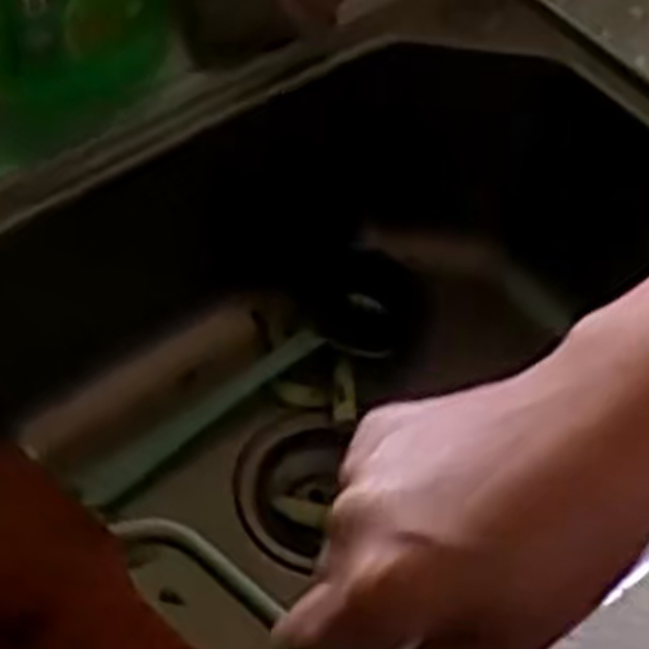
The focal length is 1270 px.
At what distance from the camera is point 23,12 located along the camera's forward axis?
64.0 centimetres

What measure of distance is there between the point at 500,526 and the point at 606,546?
2.8 cm

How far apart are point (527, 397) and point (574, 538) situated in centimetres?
3.9

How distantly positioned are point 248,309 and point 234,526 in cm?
15.0

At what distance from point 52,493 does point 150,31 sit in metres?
0.289

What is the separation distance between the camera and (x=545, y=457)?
0.329 metres

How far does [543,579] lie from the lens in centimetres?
32.9

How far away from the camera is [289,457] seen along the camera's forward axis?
0.774 metres

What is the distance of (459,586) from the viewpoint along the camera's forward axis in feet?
1.068

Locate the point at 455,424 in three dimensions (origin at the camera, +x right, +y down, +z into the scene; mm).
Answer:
(35, 27, 351)

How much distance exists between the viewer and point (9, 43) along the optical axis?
658 millimetres

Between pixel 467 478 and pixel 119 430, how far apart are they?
1.486 feet

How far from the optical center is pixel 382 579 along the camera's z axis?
0.326 m

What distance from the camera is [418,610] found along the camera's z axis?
0.328 meters

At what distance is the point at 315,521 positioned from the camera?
0.786 m

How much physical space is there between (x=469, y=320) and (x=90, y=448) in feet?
0.796

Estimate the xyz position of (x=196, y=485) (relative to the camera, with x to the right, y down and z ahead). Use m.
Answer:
(-0.076, 0.095, 0.753)

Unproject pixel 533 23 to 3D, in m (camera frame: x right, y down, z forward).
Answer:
(0.119, -0.174, 0.741)
